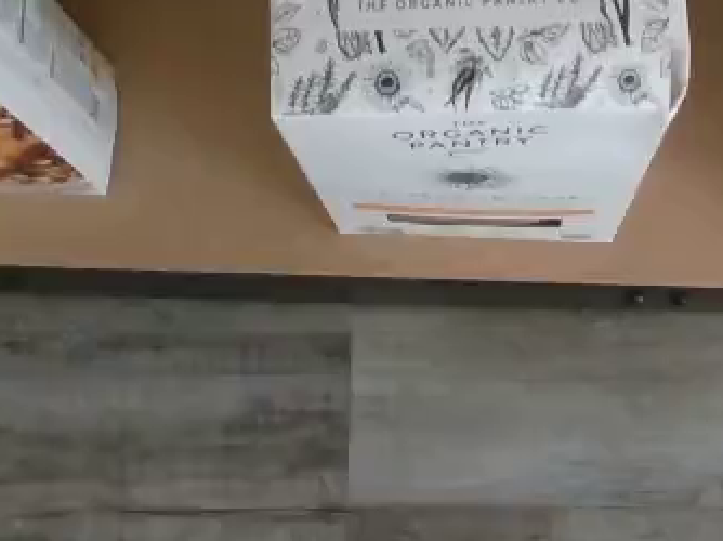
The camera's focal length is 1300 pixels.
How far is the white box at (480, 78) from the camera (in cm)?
38.3
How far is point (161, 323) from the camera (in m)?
0.641
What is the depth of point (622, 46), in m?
0.379
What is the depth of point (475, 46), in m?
0.382
